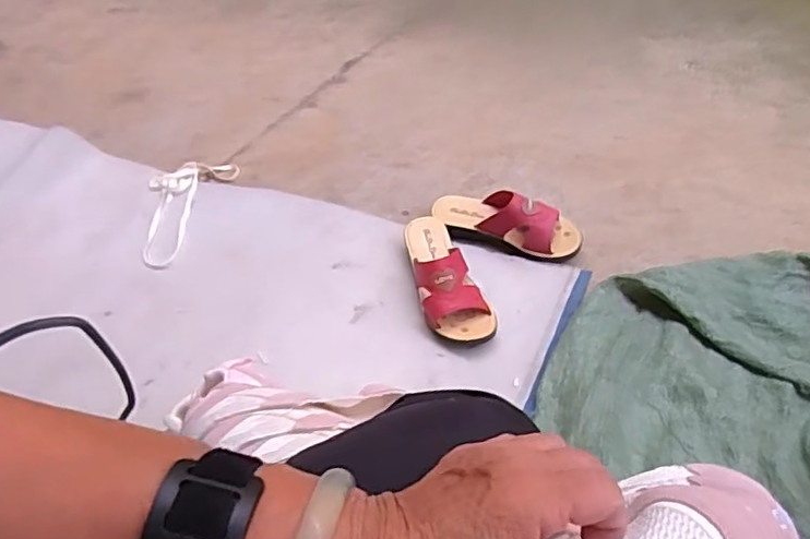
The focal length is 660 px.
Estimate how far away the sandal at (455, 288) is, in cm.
94.7
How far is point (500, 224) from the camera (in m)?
0.969
